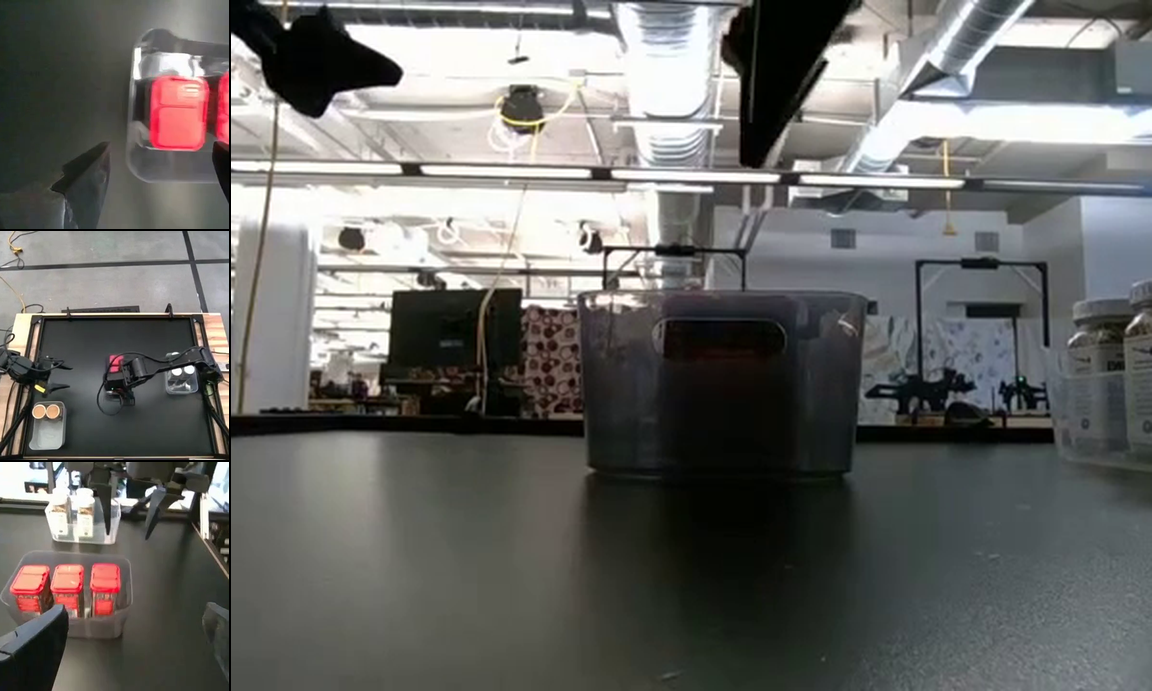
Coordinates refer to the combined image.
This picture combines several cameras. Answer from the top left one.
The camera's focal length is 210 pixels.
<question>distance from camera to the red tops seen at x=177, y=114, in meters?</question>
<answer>0.171 meters.</answer>
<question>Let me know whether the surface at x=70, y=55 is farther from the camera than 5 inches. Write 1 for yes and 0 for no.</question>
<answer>1</answer>
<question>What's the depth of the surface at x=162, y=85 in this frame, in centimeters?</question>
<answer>16.9 centimeters.</answer>
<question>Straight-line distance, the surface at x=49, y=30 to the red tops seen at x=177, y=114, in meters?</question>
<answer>0.184 meters.</answer>
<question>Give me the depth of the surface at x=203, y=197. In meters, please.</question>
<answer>0.270 meters.</answer>
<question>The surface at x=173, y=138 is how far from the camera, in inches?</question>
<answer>6.8 inches.</answer>
